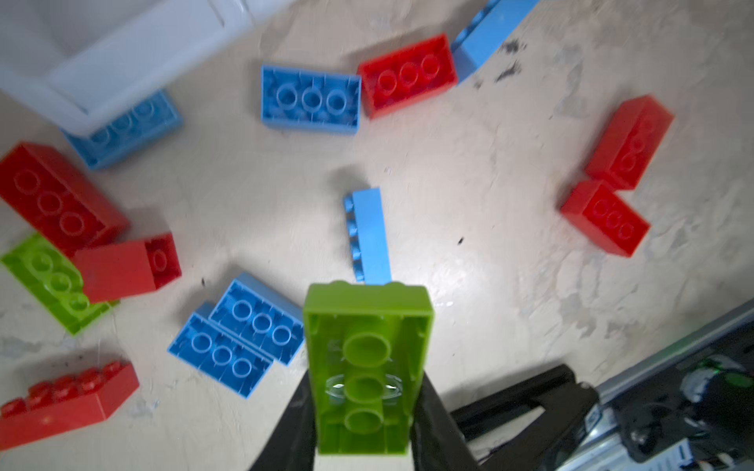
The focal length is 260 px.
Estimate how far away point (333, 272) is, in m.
0.211
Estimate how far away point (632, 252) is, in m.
0.217
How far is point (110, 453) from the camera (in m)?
0.204
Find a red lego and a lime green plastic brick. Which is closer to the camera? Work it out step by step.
Red lego: pixel (412, 74), depth ≈ 18.2 cm
Lime green plastic brick: pixel (367, 326), depth ≈ 6.8 cm
Compare the depths: 6.8 < 18.2
Closer to the camera: lime green plastic brick
